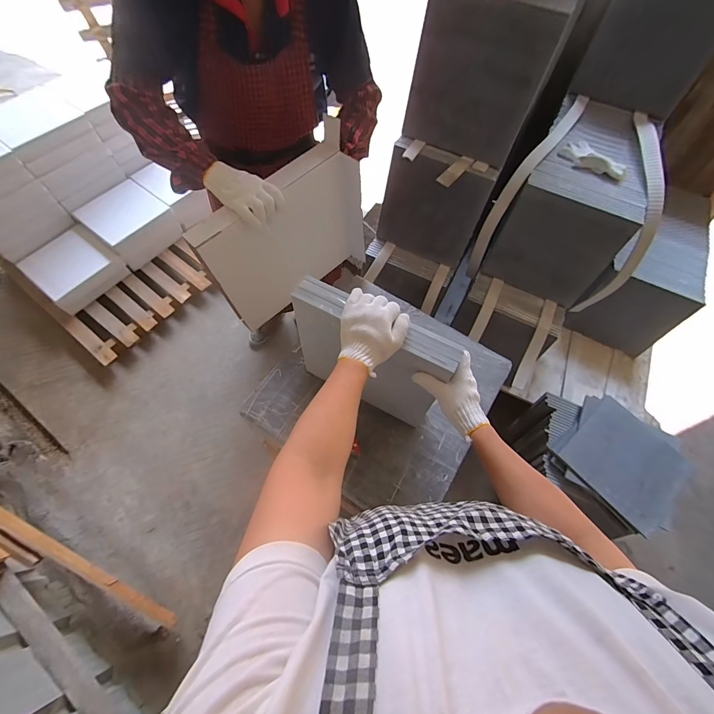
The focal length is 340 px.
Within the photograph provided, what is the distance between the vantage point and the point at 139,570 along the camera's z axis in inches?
47.08

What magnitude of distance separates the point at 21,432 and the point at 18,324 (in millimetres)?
577

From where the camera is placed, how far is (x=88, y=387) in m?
1.47

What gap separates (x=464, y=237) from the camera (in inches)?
43.00

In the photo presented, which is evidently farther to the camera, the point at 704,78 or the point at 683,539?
the point at 683,539

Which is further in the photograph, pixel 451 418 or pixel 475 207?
pixel 475 207

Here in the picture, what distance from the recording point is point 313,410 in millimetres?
409

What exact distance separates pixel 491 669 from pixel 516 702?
0.02 metres

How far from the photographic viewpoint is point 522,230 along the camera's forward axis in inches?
39.48

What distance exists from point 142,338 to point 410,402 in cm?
132.9

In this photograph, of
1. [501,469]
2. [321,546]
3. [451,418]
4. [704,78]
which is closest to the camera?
[321,546]

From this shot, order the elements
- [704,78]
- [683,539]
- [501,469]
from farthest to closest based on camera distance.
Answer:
1. [683,539]
2. [704,78]
3. [501,469]

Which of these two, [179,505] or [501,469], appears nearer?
[501,469]

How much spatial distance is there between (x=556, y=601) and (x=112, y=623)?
1.50m

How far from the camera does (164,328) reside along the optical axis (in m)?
1.58

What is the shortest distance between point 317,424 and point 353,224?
24.18 inches

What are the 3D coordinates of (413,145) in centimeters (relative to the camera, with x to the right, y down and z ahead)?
(15.9, -59.7, 95.5)

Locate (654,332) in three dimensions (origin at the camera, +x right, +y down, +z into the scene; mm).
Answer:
(1139, -92, 1293)

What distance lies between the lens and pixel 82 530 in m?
1.23

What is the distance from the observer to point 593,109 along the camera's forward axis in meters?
1.09

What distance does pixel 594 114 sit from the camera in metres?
1.07

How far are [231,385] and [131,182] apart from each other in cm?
116.4

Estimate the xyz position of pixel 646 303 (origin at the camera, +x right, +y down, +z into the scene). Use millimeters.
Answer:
(1096, -204, 1279)
